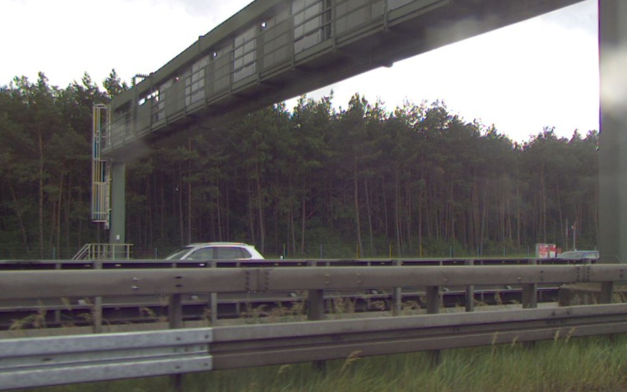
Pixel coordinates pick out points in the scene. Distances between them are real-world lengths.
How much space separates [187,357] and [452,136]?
2471 inches

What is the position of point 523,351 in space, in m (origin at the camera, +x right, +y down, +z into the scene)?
(2.03, 1.45, 6.57)

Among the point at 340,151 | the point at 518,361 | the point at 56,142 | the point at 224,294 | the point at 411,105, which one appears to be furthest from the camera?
the point at 411,105

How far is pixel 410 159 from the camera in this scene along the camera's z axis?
201 feet

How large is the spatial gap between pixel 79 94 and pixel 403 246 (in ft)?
104

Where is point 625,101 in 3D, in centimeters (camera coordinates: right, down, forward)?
(448, -131, 999)

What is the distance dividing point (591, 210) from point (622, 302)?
2.64 metres

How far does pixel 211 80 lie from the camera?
20229mm

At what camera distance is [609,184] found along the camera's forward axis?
987 cm

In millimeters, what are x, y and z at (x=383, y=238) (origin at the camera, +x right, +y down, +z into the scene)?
(6802, 4112, 66716)

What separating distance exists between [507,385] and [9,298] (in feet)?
13.6

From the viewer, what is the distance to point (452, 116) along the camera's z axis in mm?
63424

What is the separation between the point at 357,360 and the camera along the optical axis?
5.59m

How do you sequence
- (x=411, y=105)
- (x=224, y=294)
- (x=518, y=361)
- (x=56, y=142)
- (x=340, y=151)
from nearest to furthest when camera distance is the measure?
(x=224, y=294) < (x=518, y=361) < (x=56, y=142) < (x=340, y=151) < (x=411, y=105)

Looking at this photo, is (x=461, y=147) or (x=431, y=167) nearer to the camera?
(x=431, y=167)

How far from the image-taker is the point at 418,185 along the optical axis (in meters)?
61.8

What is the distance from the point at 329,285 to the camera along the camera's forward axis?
226 inches

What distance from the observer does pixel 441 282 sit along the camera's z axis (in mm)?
6370

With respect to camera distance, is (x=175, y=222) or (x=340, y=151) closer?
(x=340, y=151)

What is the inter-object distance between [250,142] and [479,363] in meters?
47.0

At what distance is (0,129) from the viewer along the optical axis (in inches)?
1727

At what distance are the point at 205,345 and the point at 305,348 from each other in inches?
34.5

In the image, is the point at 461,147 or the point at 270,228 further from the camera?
the point at 461,147
